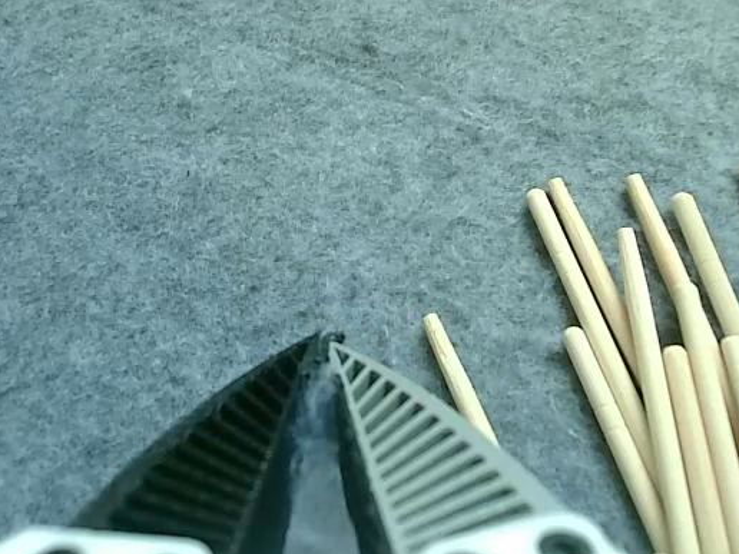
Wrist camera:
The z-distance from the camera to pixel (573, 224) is 17.6 cm.
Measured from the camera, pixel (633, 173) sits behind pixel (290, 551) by 3.0 cm.
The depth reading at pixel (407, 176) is 18.9 cm.
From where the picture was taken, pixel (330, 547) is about 15.3 cm away.
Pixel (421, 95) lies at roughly 19.9 cm from the camera.
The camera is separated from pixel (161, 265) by 18.4 cm.
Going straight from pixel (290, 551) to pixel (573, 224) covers 11.0 cm.
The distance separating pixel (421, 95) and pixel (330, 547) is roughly 13.1 cm.
